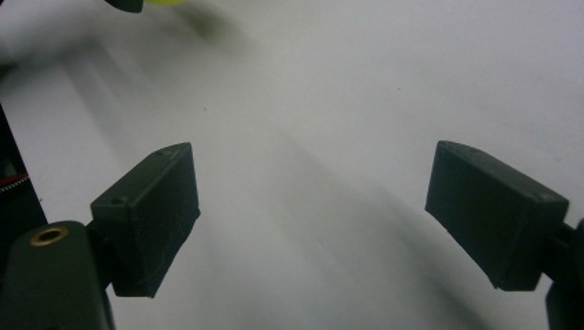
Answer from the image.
Prompt: Camera distance of the spot at (575,116) (inches)?
Response: 5 in

Prompt: What is the depth value of the spot at (524,87) (inches)?
Response: 5 in

Prompt: Find the distance between the spot at (405,61) and the camera. (in inches)
Response: 6 in

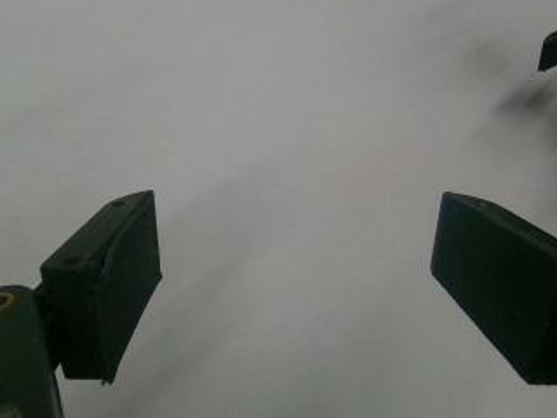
Prompt: Camera distance of the spot at (362,49) (inches)?
Response: 11 in

Prompt: What is the depth value of the spot at (73,121) (inches)?
Response: 7 in

Prompt: Find the distance between the spot at (352,317) and the camera. (in inches)
Response: 7 in

